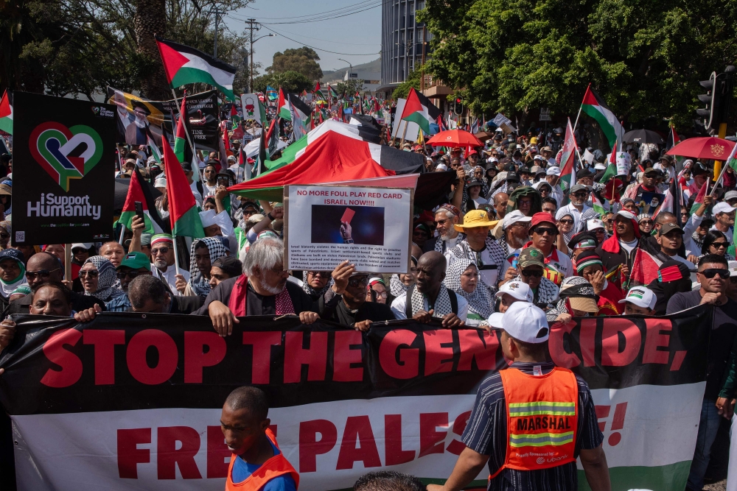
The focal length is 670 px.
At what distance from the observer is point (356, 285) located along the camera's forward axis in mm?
3953

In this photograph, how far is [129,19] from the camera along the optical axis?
30.8 m

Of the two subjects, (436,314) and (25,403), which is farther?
(436,314)

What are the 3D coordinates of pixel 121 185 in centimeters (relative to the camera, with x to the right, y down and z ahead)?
(-311, -76, 850)

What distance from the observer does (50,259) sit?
443cm

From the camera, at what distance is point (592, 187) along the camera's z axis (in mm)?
10422

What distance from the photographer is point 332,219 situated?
12.2ft

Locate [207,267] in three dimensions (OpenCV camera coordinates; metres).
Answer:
(-1.28, 0.18, 5.33)

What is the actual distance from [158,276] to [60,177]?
1515mm

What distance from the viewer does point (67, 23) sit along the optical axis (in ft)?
96.9

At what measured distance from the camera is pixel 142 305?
12.7 feet

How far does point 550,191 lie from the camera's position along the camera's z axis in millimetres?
9883

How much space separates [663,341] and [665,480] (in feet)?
2.73

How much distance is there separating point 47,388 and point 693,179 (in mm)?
12335

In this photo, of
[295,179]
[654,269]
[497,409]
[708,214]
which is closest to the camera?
[497,409]

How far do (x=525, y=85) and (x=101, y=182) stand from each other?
21181 millimetres

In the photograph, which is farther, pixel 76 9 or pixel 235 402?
pixel 76 9

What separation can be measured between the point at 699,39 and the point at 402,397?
20872 millimetres

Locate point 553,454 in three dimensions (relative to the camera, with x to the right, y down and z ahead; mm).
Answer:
(754, 855, 2750)

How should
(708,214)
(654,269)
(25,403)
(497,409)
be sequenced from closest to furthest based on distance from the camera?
(497,409)
(25,403)
(654,269)
(708,214)

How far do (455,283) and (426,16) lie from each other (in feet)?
94.3

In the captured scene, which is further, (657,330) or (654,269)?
(654,269)

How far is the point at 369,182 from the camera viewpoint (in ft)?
16.6
